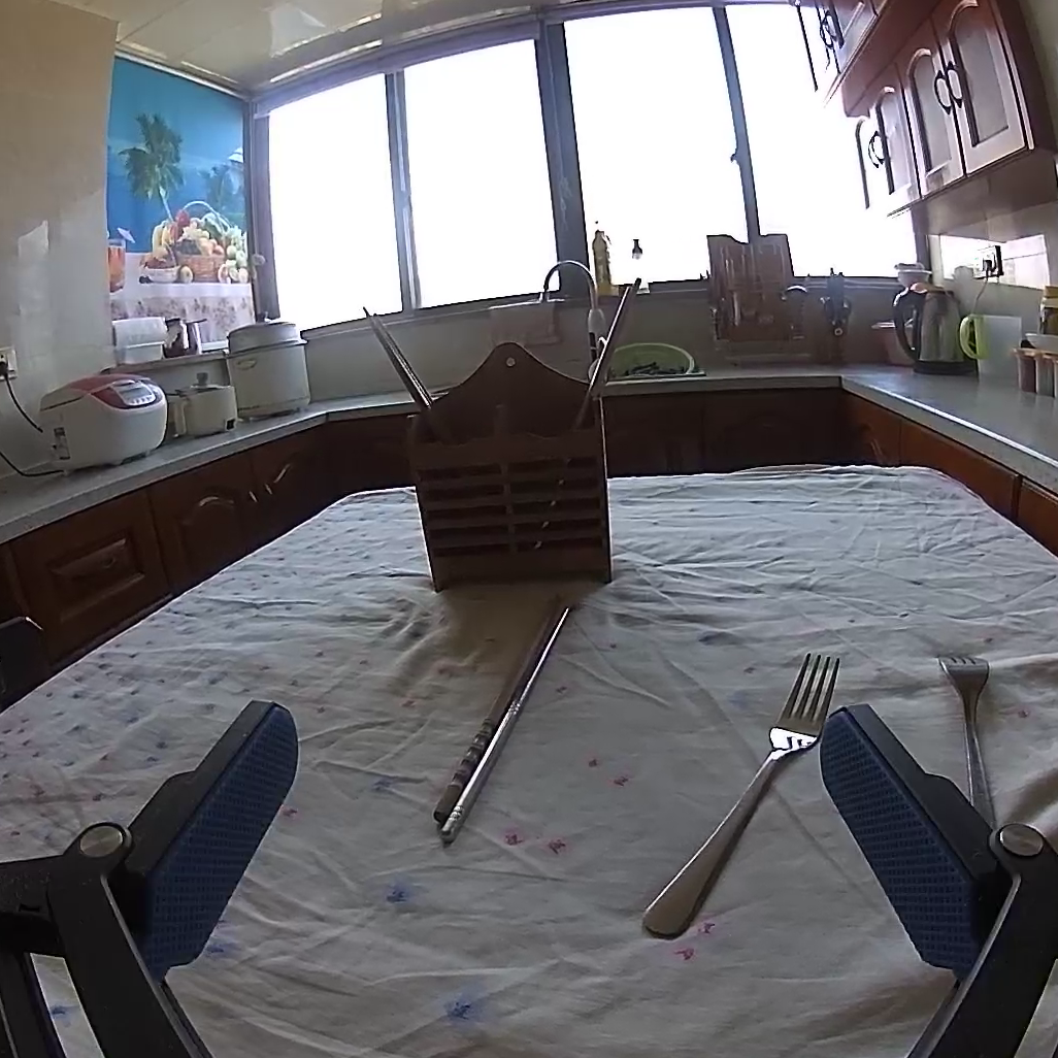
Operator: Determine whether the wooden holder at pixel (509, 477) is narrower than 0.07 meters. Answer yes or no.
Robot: No
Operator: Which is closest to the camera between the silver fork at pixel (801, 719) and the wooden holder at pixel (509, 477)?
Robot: The silver fork
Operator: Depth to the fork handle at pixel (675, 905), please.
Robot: About 0.187 meters
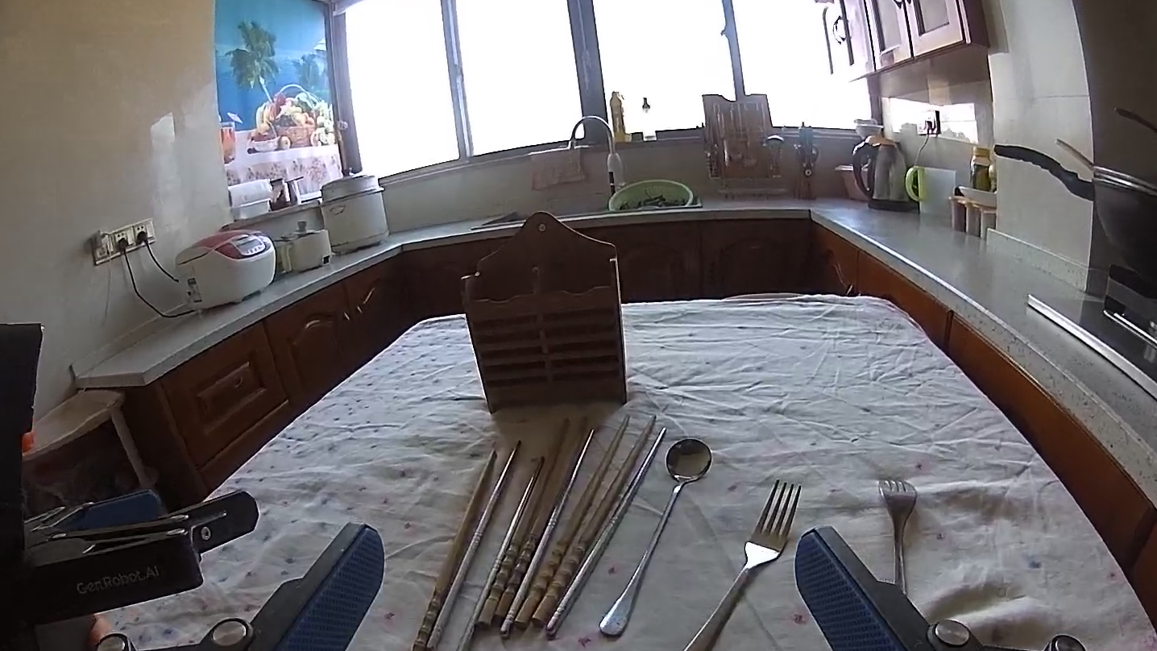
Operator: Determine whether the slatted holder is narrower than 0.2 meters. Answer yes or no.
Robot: Yes
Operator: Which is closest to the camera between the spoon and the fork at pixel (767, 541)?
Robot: The fork
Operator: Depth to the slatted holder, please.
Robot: About 0.449 meters
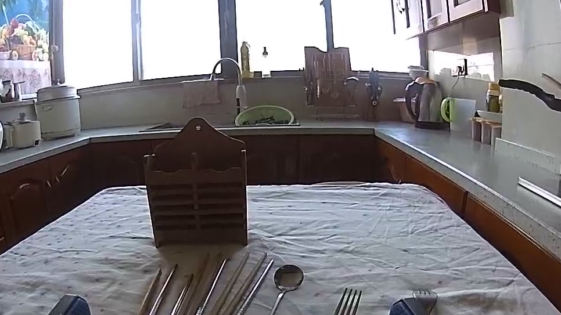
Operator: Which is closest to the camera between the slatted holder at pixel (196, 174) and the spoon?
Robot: The spoon
